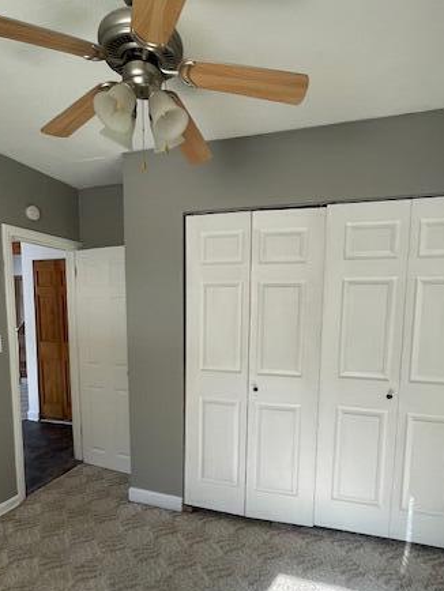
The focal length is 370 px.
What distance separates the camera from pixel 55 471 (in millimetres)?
3063

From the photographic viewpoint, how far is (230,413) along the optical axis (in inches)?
94.2

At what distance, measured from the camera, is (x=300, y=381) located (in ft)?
7.41

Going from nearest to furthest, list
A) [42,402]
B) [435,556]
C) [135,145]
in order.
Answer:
[435,556] → [135,145] → [42,402]

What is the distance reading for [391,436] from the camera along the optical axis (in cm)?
208

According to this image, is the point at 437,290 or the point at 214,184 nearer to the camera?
the point at 437,290

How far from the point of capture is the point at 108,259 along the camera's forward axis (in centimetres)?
316

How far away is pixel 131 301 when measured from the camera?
262 cm

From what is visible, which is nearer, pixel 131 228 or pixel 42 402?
pixel 131 228

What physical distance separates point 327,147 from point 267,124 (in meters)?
0.37

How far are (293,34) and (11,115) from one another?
1.53m

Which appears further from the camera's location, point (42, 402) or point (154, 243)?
point (42, 402)

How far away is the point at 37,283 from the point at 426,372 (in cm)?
425

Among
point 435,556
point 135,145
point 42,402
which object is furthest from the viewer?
point 42,402

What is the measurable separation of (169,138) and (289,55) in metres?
0.71

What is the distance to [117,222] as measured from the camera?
3.32 m

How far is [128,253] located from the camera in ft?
8.63

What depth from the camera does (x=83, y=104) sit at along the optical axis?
4.58ft

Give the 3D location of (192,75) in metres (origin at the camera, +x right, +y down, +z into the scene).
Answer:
(-0.09, -0.66, 1.25)

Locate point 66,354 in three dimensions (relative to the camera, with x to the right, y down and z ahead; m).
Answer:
(-1.87, 0.74, 4.40)

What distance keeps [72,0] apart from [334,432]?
232cm

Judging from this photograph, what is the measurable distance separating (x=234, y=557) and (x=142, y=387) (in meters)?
1.24

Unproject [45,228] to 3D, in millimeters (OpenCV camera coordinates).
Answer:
(-1390, -503, 3041)
